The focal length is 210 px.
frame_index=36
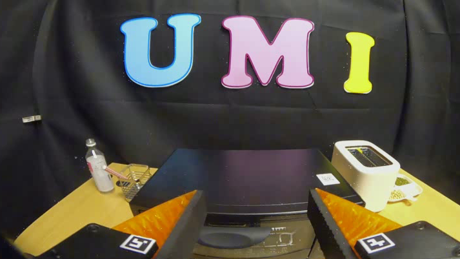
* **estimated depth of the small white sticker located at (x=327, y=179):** 294 mm.
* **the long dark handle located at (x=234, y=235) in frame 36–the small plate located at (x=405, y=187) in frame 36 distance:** 533 mm.
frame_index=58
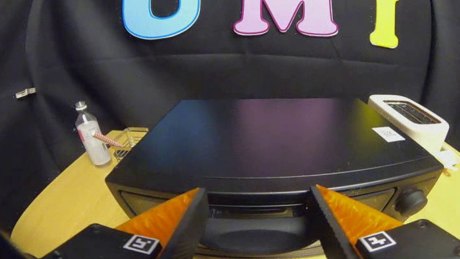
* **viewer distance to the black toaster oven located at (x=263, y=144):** 202 mm.
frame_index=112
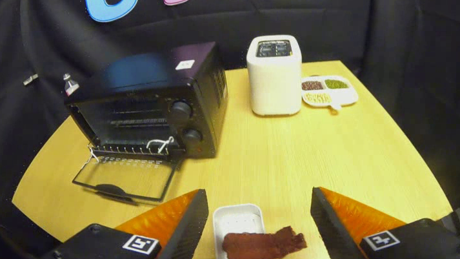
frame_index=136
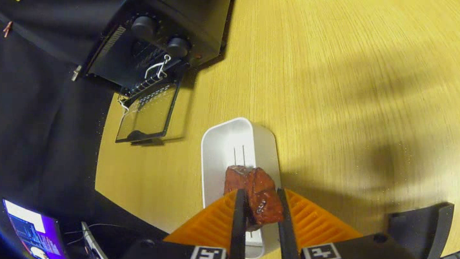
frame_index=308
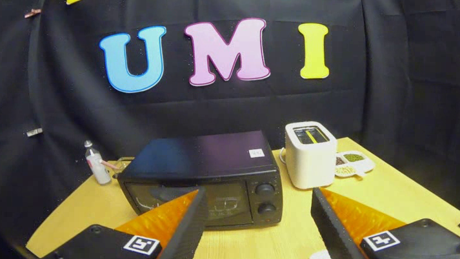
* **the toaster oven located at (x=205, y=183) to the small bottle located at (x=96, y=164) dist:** 493 mm.
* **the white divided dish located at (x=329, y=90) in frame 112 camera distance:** 499 mm.
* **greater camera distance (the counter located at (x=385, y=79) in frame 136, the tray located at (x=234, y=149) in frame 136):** The tray.
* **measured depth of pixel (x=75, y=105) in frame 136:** 971 mm.
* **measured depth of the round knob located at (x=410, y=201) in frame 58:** 134 mm.
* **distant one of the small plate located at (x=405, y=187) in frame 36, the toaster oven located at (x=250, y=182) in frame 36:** The small plate.
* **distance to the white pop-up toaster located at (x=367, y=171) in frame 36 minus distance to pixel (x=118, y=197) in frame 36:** -166 mm.
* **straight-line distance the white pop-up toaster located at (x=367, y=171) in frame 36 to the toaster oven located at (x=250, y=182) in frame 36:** 253 mm.
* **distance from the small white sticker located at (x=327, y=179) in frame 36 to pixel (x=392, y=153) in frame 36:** 928 mm.
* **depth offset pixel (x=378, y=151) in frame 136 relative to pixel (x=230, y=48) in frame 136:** -183 mm.
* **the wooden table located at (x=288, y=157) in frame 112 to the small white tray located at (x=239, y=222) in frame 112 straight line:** 178 mm.
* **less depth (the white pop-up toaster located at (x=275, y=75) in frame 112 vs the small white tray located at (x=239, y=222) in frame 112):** The small white tray.
